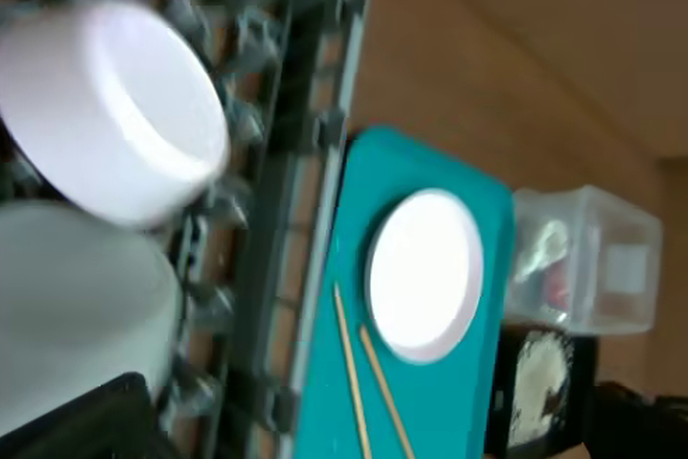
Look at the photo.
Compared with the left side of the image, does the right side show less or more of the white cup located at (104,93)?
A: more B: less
B
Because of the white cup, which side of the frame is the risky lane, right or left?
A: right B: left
B
